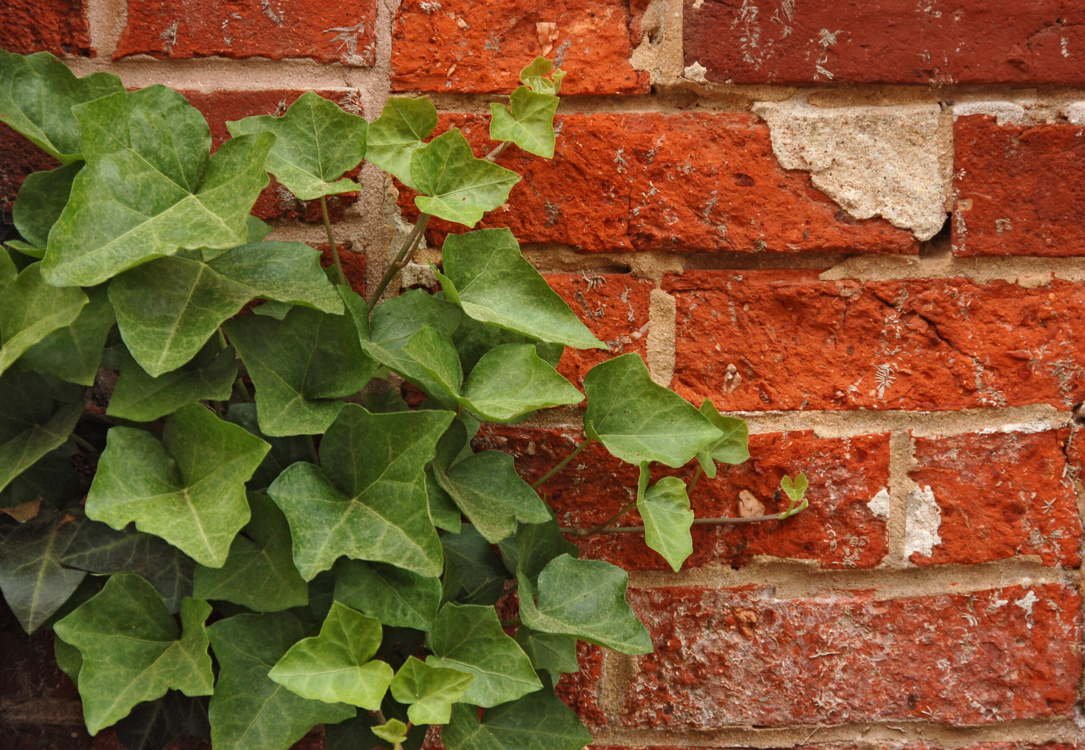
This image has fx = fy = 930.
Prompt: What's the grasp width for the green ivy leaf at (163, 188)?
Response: 8.8 centimeters

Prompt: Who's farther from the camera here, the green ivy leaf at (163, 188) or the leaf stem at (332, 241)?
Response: The leaf stem

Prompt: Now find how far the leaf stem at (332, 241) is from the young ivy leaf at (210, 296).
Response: 5.9 centimeters

